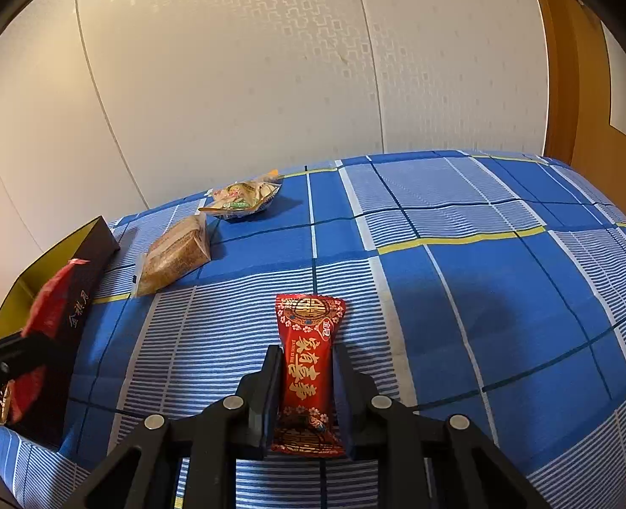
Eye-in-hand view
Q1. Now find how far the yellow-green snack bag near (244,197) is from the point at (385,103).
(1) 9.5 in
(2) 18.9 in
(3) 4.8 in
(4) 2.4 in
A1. (1)

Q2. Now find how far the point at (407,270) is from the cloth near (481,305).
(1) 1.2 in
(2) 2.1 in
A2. (2)

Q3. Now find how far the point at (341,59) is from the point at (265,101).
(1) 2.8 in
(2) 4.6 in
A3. (2)

